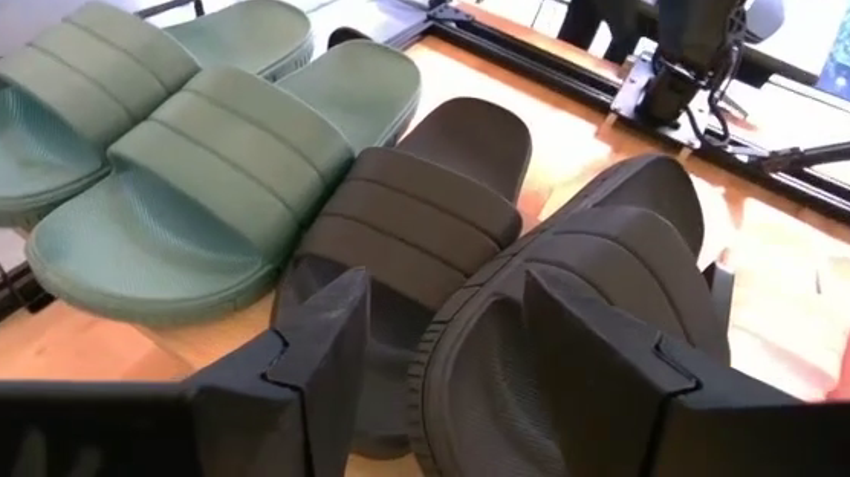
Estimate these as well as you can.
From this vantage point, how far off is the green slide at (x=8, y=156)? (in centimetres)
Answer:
21.2
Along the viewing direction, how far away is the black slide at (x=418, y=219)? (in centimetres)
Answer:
20.4
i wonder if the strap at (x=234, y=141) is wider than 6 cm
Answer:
yes
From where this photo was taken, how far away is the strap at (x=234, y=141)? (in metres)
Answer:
0.214
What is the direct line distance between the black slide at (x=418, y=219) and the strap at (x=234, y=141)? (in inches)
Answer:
3.4
